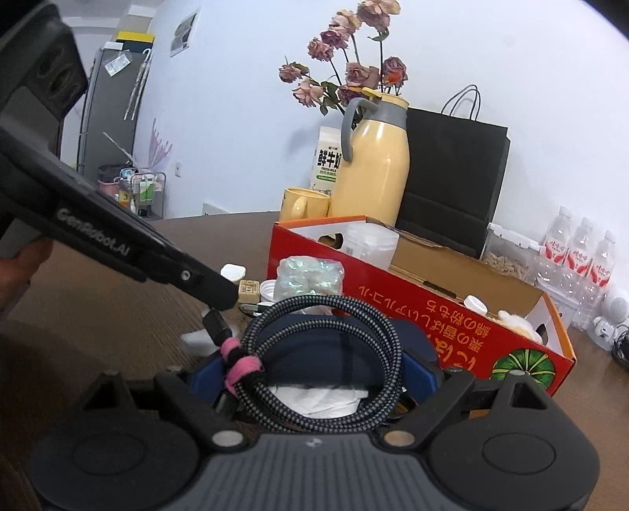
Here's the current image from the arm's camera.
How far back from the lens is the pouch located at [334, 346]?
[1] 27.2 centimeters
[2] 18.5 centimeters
2
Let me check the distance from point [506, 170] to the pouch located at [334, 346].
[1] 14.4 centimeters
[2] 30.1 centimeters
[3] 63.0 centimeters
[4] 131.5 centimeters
3
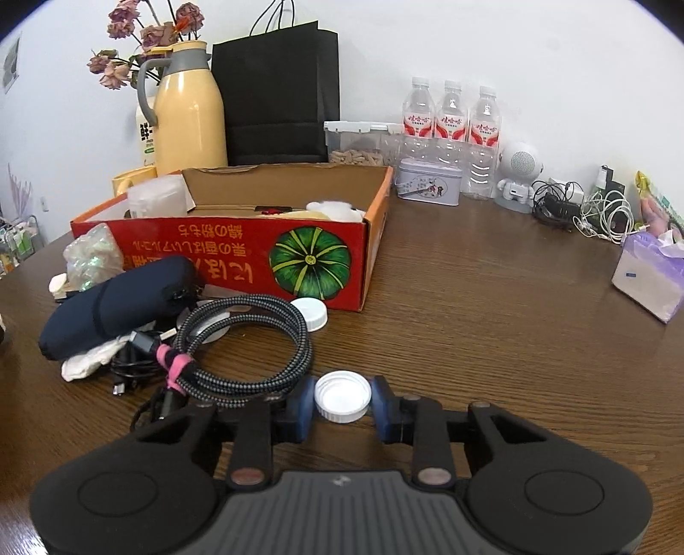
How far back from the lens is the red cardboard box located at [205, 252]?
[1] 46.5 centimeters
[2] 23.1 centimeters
2
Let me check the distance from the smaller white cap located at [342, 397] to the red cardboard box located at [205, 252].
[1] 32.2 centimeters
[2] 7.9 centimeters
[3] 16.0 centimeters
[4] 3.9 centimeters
3
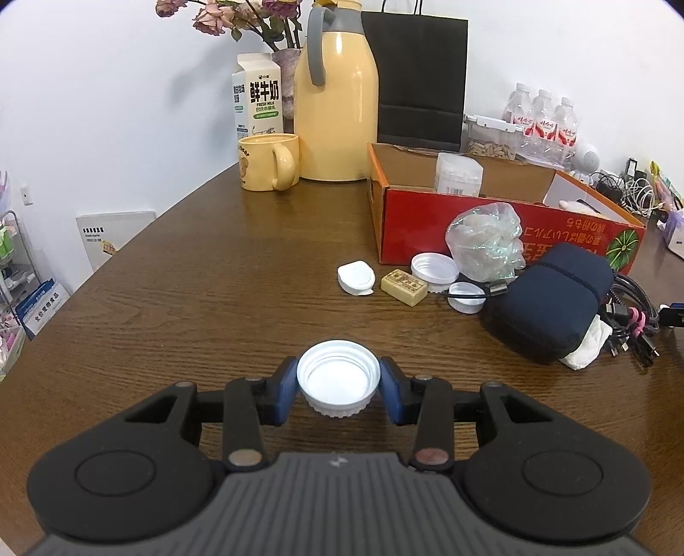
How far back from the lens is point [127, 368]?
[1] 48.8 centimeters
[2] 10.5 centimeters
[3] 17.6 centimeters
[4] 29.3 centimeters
3
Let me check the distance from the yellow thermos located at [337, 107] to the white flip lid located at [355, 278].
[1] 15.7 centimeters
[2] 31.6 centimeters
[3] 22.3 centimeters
2
